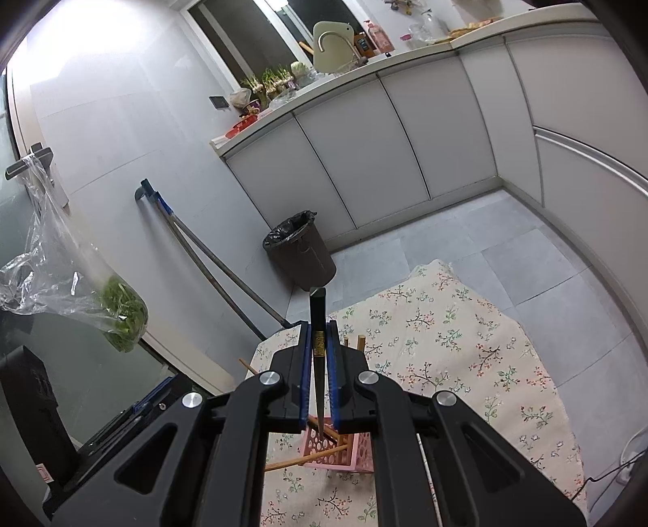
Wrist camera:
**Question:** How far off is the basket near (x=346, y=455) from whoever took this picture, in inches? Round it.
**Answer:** Somewhere near 11 in.

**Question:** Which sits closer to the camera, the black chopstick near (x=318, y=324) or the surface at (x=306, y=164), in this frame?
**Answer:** The black chopstick near (x=318, y=324), it seems.

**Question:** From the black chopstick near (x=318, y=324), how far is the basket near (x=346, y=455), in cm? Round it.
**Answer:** Just about 30 cm.

